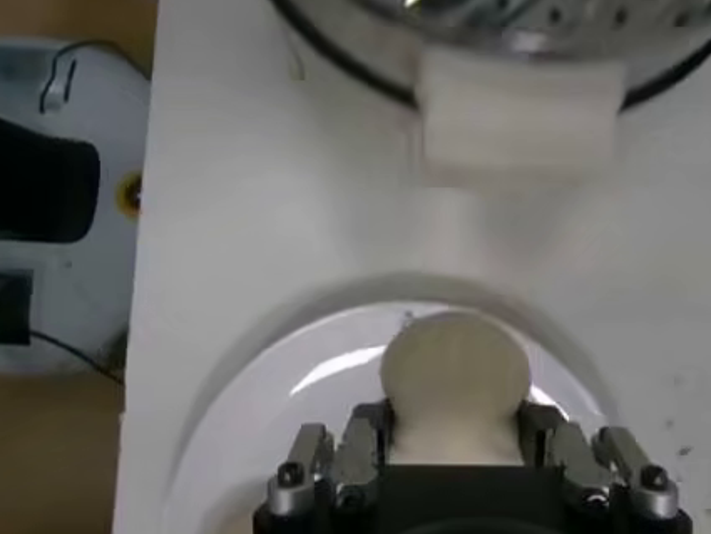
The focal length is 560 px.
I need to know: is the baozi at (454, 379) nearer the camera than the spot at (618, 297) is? Yes.
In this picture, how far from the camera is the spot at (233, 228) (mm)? About 423 mm from the camera.
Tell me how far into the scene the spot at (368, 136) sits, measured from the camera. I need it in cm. The depth is 42.8 cm.
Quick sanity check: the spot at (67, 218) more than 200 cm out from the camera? No.
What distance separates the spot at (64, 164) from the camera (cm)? Looks like 95.6 cm.
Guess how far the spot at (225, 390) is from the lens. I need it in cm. It's 37.2 cm away.
